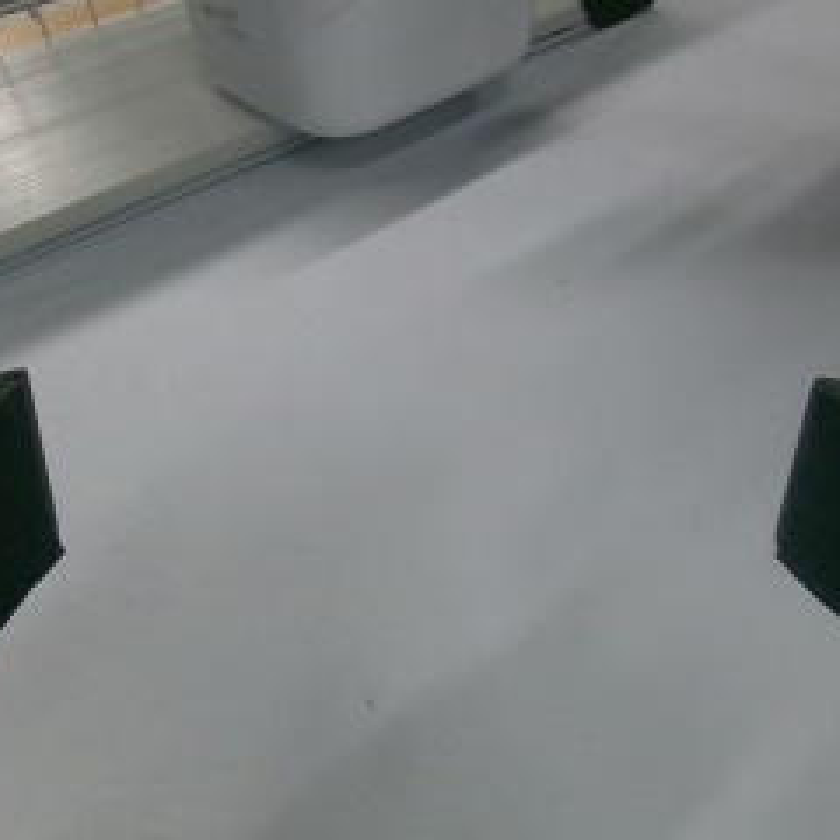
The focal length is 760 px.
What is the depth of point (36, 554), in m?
0.088
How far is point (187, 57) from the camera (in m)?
0.344
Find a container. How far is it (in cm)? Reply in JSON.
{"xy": [365, 61], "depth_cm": 26.0}
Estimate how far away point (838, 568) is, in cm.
8.5
